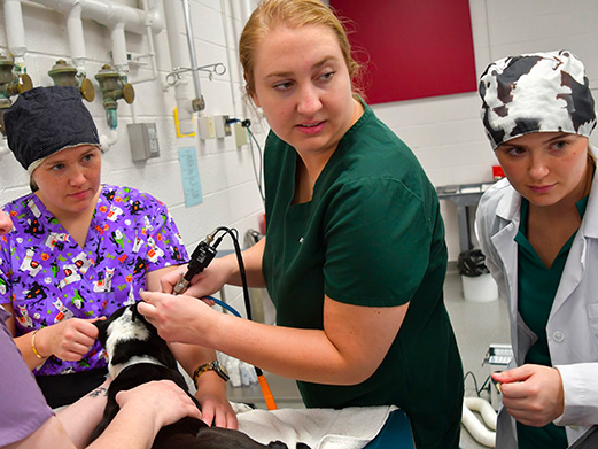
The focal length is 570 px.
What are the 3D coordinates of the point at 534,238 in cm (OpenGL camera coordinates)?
(57, -3, -142)

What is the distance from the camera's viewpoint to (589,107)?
123 cm

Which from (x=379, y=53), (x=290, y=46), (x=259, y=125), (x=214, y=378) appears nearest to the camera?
(x=290, y=46)

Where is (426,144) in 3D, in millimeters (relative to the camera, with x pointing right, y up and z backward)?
(1202, 760, -5469)

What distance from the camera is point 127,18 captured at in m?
2.43

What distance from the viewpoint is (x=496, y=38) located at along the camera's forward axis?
17.2ft

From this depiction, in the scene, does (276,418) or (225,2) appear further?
(225,2)

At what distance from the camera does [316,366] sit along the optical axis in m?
1.09

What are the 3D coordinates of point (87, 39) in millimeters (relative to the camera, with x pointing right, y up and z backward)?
(-865, 757, -2285)

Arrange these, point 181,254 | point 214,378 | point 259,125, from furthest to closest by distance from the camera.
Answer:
point 259,125 → point 181,254 → point 214,378

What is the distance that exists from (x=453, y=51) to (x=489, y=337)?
2690 mm

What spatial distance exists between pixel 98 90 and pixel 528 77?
5.60ft

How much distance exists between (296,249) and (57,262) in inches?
25.9

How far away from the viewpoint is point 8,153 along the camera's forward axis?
1775mm

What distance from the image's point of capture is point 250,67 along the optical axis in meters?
1.26

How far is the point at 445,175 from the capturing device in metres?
5.48

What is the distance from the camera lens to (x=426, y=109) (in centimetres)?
542

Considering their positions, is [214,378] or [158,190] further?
[158,190]

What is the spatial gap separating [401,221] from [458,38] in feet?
15.3

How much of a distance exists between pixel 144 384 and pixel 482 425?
2121 mm

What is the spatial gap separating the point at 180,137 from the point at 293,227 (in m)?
1.84

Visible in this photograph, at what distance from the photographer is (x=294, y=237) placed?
1.30 metres
